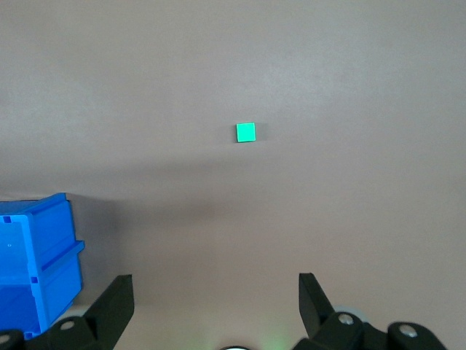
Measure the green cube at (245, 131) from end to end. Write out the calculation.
True span: about 3.6 cm
Endpoints: (245, 123), (247, 142)
Span in pixels = sqrt((247 - 245)^2 + (142 - 123)^2) = 19 px
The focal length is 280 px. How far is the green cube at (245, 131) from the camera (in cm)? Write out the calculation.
Depth = focal length * true span / span in pixels = 280 * 3.6 / 19 = 53.1 cm
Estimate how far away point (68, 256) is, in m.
0.611
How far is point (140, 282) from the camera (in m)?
0.675
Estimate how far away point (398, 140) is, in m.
0.575
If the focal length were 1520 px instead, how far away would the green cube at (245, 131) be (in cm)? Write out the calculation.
Depth = focal length * true span / span in pixels = 1520 * 3.6 / 19 = 288.0 cm
